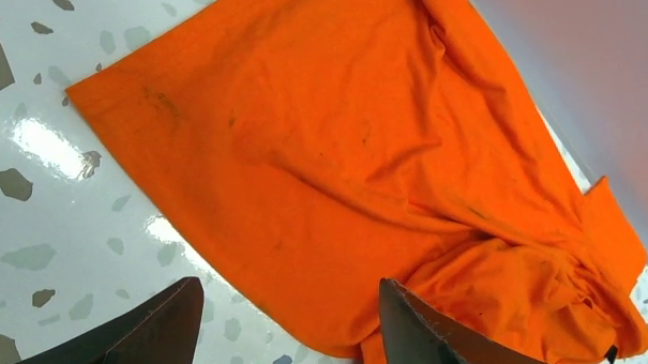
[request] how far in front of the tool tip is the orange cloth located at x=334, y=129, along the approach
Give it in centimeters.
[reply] 19.1 centimeters
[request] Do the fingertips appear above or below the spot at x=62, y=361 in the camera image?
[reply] above
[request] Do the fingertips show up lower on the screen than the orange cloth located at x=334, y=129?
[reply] yes
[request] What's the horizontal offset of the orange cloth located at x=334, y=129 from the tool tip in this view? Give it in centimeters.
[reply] right: 2.7 centimeters
